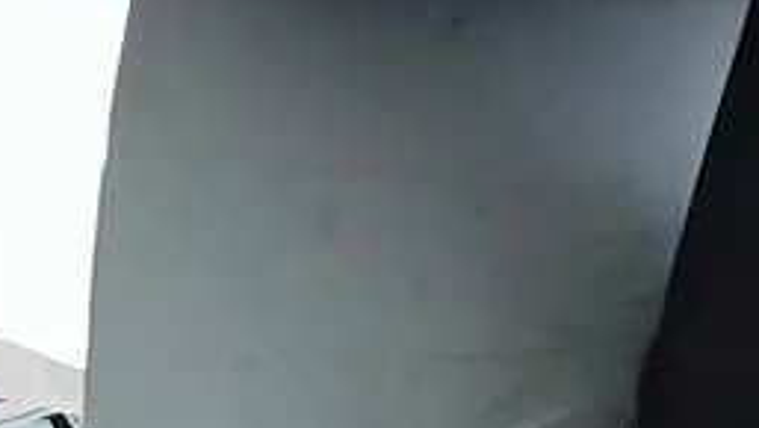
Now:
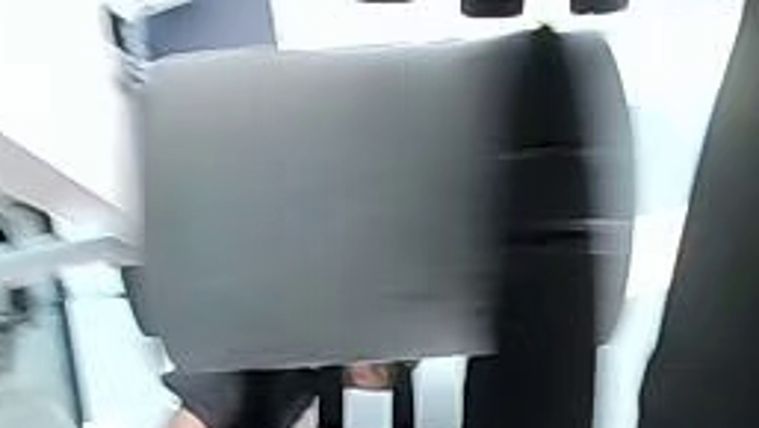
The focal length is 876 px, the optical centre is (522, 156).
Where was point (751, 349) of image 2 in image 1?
on the gripper
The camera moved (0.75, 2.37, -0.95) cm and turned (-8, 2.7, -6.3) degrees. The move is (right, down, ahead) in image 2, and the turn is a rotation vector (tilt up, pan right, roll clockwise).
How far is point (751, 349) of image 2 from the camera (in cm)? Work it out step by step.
In image 1: it moves with the camera, so can't triangulate
Estimated depth ≈ 5.9 cm
